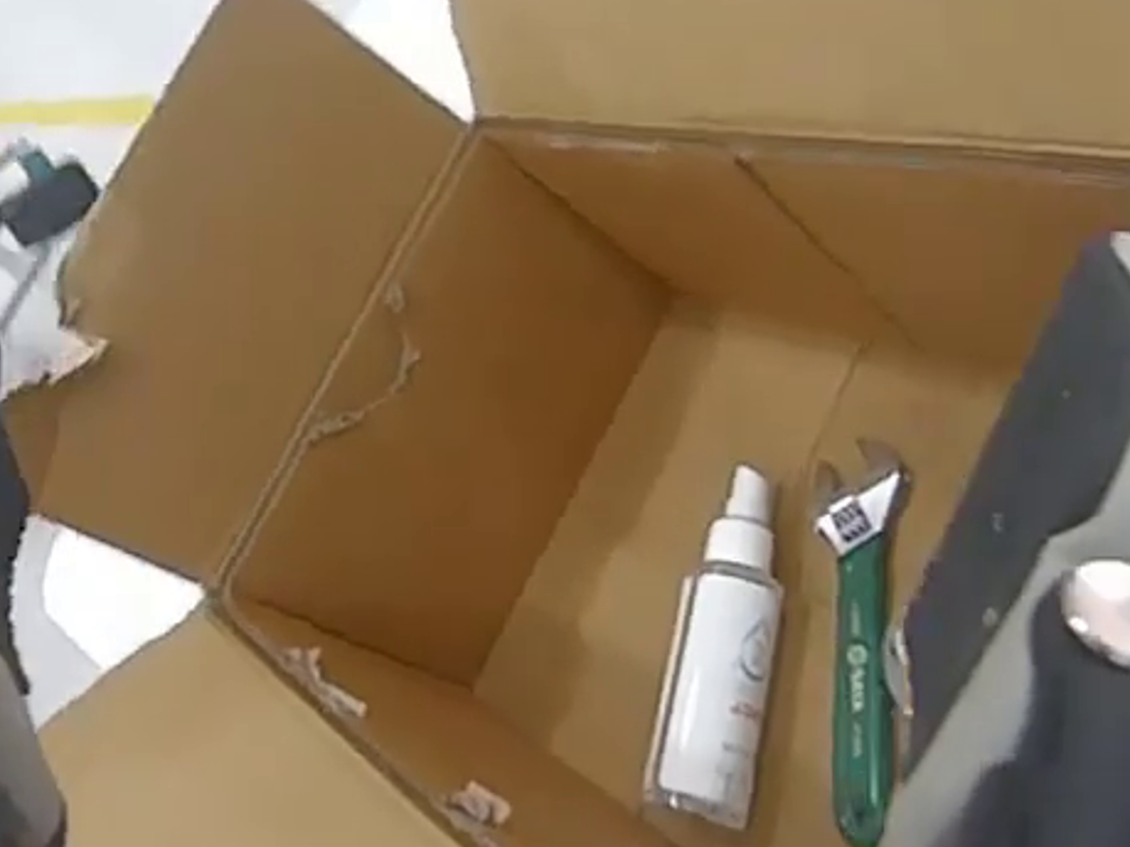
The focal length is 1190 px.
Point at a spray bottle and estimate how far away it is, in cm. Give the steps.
Position in the image: (722, 648)
Opposite edges: (694, 815), (759, 472)
Span in pixels = sqrt((759 - 694)**2 + (815 - 472)**2) = 349 px
Actual span ~ 13.8 cm
Distance from the camera = focal length * actual span / span in pixels = 1190 * 13.8 / 349 = 47.1 cm
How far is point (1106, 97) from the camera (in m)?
0.295
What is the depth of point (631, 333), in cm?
58.7
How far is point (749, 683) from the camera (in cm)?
44.8
